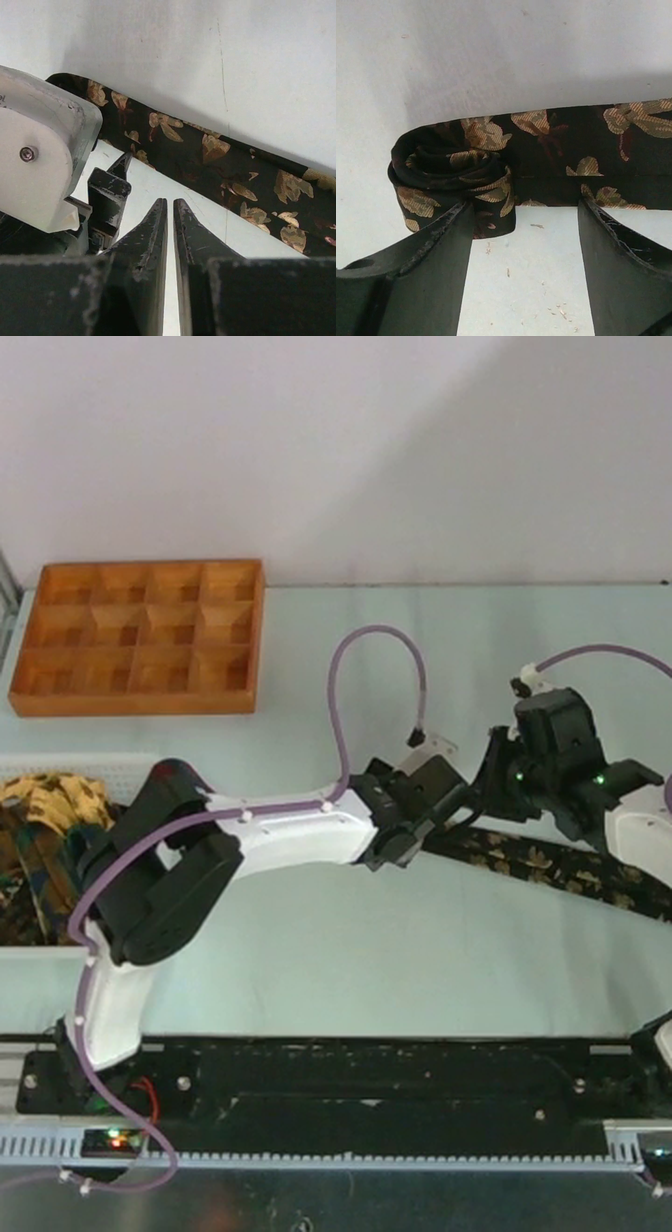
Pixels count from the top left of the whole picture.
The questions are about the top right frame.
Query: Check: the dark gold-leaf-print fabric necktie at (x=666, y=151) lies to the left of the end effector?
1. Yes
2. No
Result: 2
